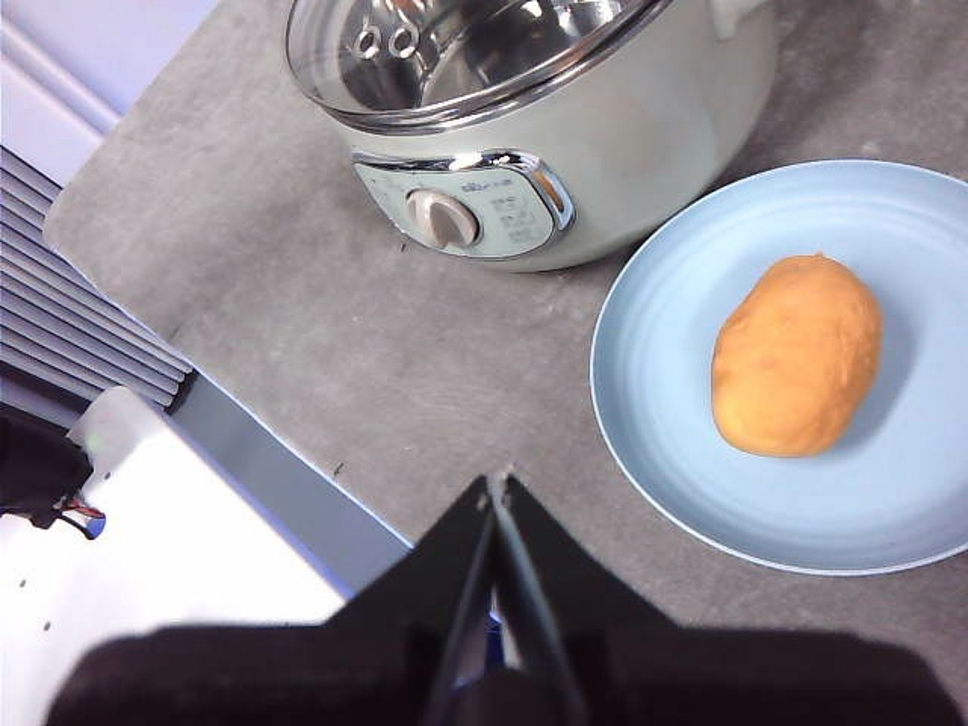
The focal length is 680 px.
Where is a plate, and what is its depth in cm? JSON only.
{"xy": [666, 380], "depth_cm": 34.4}
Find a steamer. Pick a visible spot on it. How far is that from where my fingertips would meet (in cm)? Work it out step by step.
Where the fingertips would meet: pixel (495, 492), depth ≈ 13.4 cm
Steamer: pixel (605, 152), depth ≈ 31.4 cm
Ahead = object depth - fingertip depth = 31.4 - 13.4 = 18.0 cm
Right of the fingertips ≈ 5.0 cm
Down from the fingertips ≈ -12.2 cm
Distance = √(ahead² + right² + down²) = √(18.0² + 5.0² + (-12.2)²) = 22.3 cm
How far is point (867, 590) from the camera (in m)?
0.275
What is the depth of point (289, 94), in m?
0.630
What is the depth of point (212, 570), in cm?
41.8
